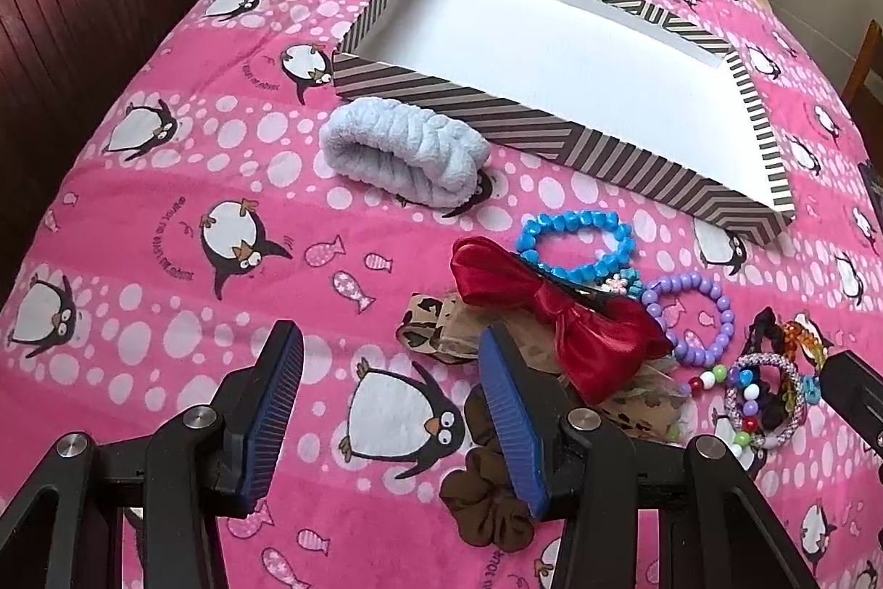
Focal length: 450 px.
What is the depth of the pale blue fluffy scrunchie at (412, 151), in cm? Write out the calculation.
True span: about 8.0 cm
Edges: (326, 121), (477, 176)
Apparent span = sqrt((477 - 326)^2 + (176 - 121)^2) = 161 px
Depth = focal length * true span / apparent span = 450 * 8.0 / 161 = 22.4 cm
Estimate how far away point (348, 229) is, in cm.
22.9
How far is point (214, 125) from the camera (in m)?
0.257
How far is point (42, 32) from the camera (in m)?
0.282
